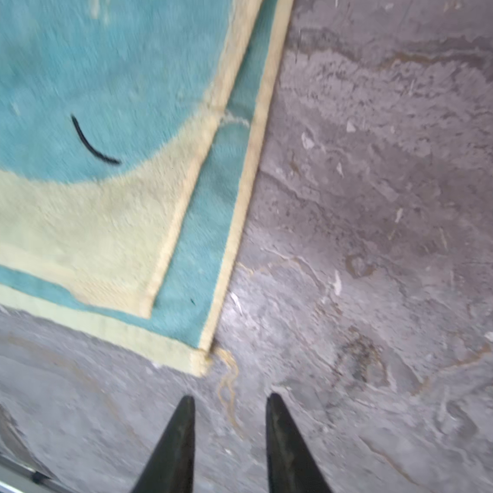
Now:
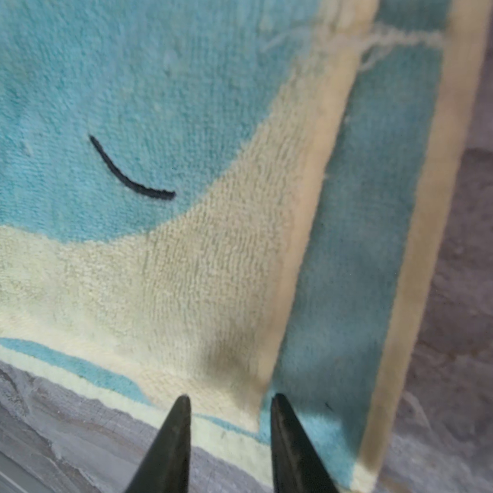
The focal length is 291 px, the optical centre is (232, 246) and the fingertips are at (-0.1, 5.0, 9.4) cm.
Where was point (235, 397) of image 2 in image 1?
[138, 297]
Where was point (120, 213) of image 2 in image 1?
[81, 167]
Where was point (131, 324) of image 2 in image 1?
[75, 239]
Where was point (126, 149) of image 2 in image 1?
[95, 130]
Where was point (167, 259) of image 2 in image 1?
[109, 199]
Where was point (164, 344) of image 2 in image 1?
[97, 255]
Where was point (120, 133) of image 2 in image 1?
[94, 120]
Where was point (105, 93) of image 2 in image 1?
[89, 95]
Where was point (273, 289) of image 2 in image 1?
[169, 224]
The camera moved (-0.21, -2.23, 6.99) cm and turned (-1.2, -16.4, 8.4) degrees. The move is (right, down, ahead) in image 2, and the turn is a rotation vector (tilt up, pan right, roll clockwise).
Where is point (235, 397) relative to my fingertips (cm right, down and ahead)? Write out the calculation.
Same point in image 1: (138, 297)
Lens distortion: small
Corrected for the turn = (138, 297) rotated by (1.2, 16.4, -8.4) degrees = (232, 295)
Disparity in y = 295 − 397 = -102 px
Pixels from centre = 295 − 246 = 49 px
Depth = (focal length × move down − pixels from centre × move ahead) / disparity = (291 × (-2.23) − 49 × 6.99) / (-102) = (-648.93 − 342.51) / (-102) = -991.44 / (-102) = 9.7 cm
Right of the camera ≈ 0.1 cm
Down from the camera ≈ 4.7 cm
From the fingertips = (right, down, depth) − fingertips = (0.1, 4.7, 9.7) − (-0.1, 5.0, 9.4) = (0.2, -0.3, 0.3) cm
Would closing now pinch that exact spot? yes
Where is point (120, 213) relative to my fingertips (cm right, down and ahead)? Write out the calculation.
Same point in image 1: (81, 167)
Lens distortion: small
Corrected for the turn = (81, 167) rotated by (1.2, 16.4, -8.4) degrees = (166, 184)
Disparity in x = 166 − 120 = 46 px
Pixels from centre = 166 − 232 = -66 px
Depth = (focal length × move right − pixels from centre × move ahead) / disparity = (291 × (-0.21) − (-66) × 6.99) / 46 = (-61.11 − (-461.34)) / 46 = 400.23 / 46 = 8.7 cm
Right of the camera = (x − centre x) × depth / focal length = (120 − 232) × 8.7 / 291 = -3.3 cm
Down from the camera = (y − centre y) × depth / focal length = (213 − 246) × 8.7 / 291 = -1.0 cm
From the fingertips = (right, down, depth) − fingertips = (-3.3, -1.0, 8.7) − (-0.1, 5.0, 9.4) = (-3.2, -6.0, -0.7) cm
Would closing now pinch that exact spot? no
